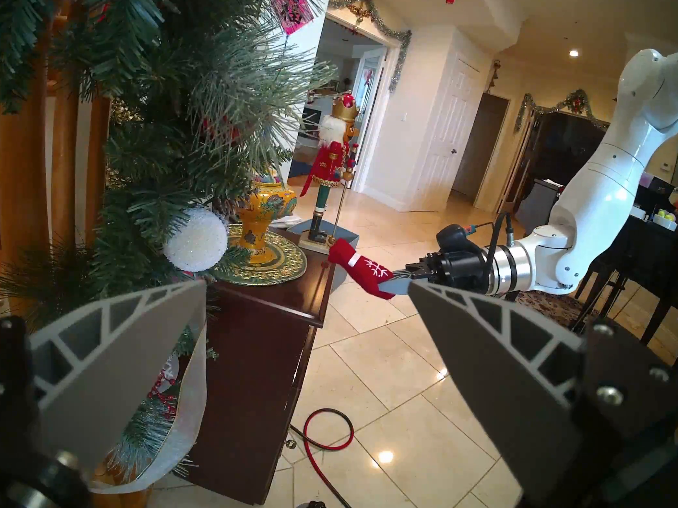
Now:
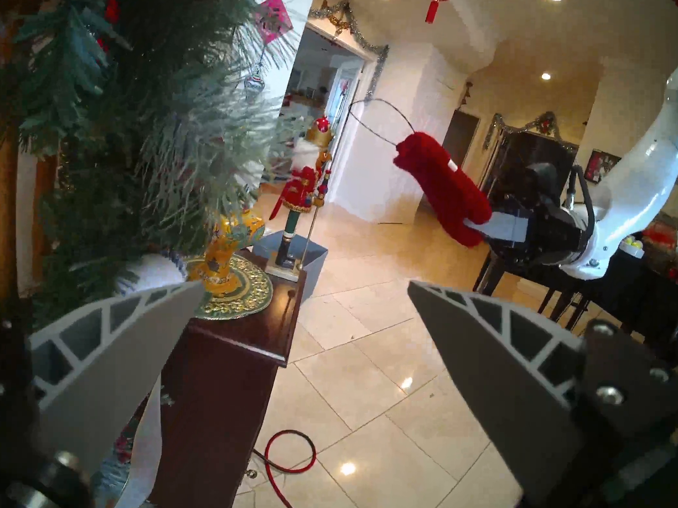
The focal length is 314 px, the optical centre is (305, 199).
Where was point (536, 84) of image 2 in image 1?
[564, 62]
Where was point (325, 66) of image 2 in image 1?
[348, 57]
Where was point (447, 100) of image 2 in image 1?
[473, 82]
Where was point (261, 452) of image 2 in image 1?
[299, 429]
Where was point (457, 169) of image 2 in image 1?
moved
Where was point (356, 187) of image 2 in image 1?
[384, 176]
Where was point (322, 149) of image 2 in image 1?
[348, 124]
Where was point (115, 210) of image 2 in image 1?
[167, 156]
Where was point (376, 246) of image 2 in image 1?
[408, 234]
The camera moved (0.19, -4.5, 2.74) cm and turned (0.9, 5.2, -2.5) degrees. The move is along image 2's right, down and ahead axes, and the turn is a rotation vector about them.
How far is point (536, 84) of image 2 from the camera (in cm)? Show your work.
Match in image 1: (564, 62)
Lens distortion: too large to triangulate
Depth ≈ 429.6 cm
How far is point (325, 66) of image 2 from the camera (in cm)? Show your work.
Match in image 1: (348, 57)
Lens distortion: small
Corrected for the turn = (348, 57) rotated by (-0.9, -5.2, 2.5) degrees = (325, 66)
Shift in x = 325 - 325 = 0 px, too small to triangulate
Depth ≈ 410.5 cm
